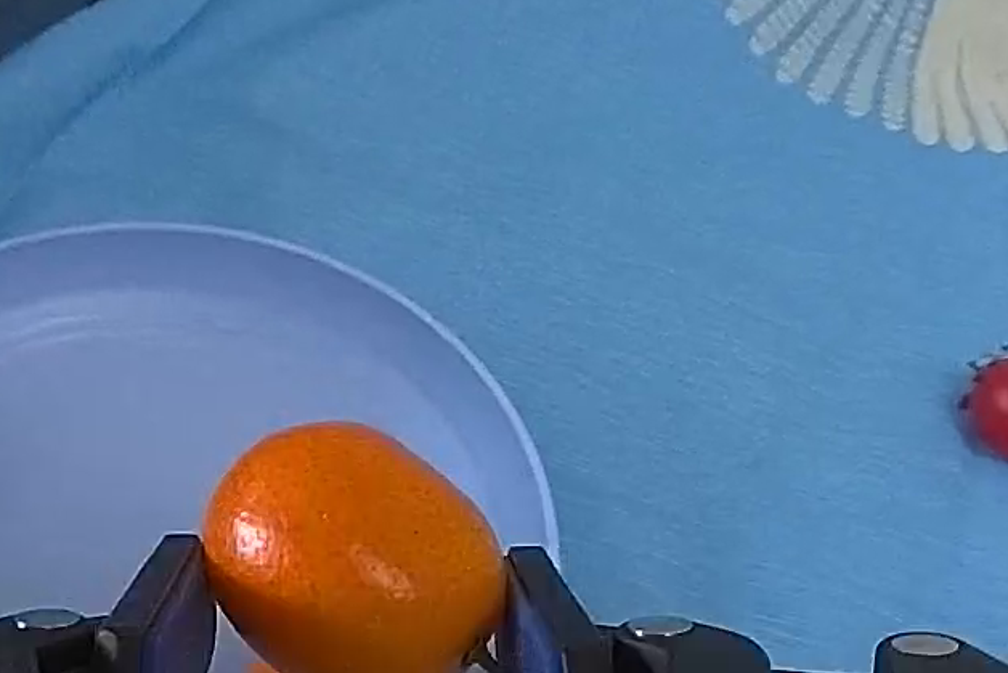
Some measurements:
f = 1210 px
- required jaw opening for the small round orange-yellow fruit at <355, 571> (cm): 3.3
- which nearer the small round orange-yellow fruit at <355, 571> vs the plate: small round orange-yellow fruit
